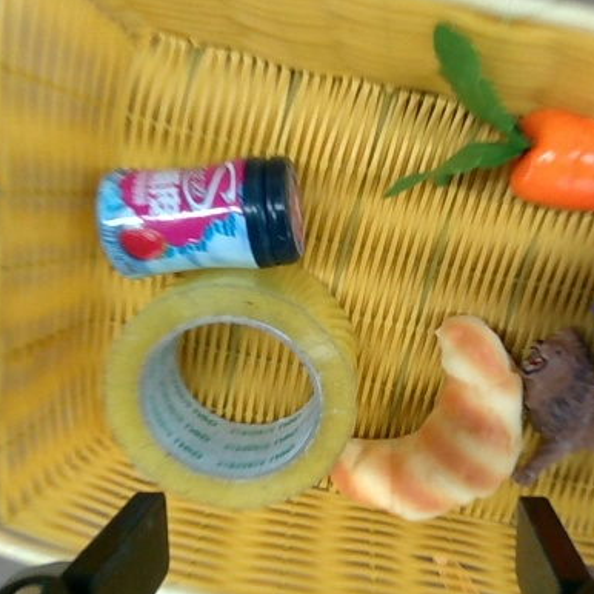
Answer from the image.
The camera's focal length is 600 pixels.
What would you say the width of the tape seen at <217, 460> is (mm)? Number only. 110
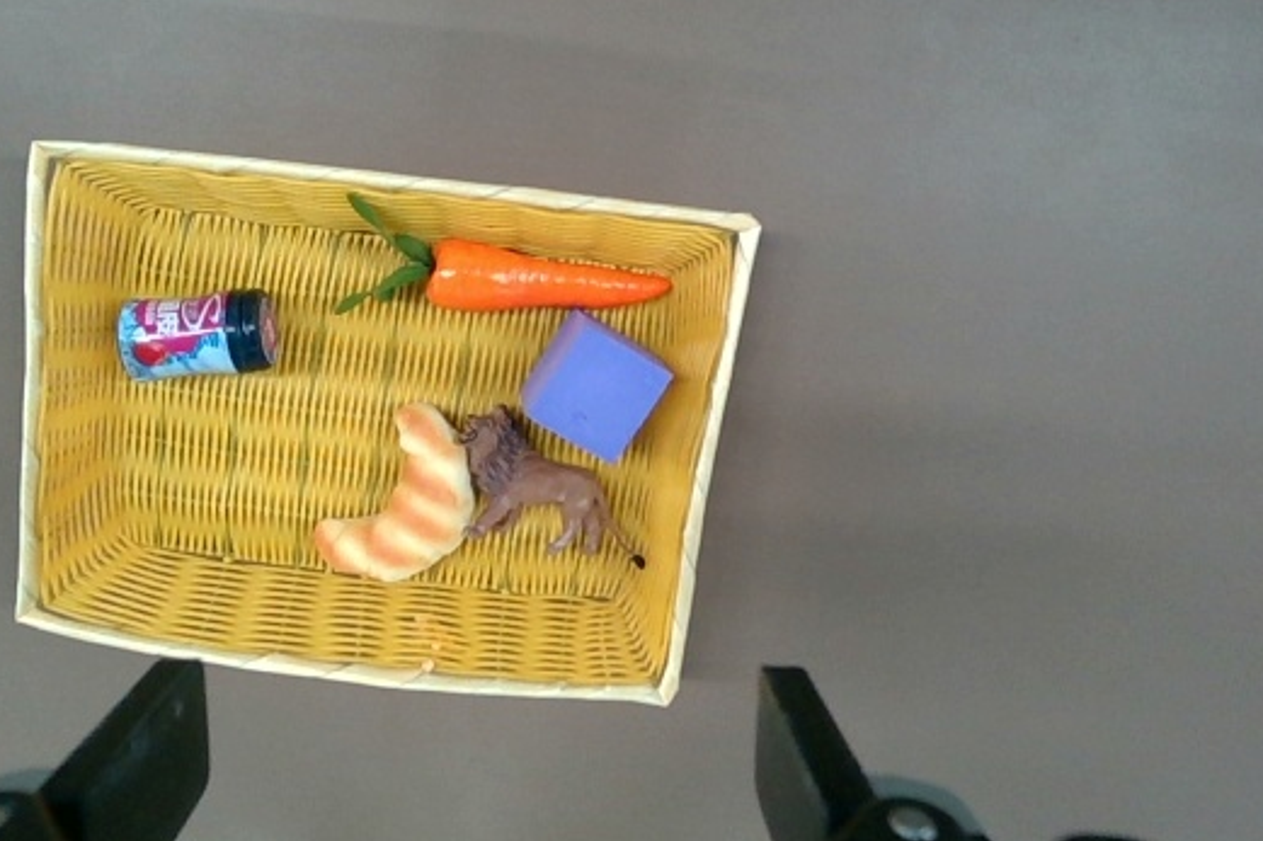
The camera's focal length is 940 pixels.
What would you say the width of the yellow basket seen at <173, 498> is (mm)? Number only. 381
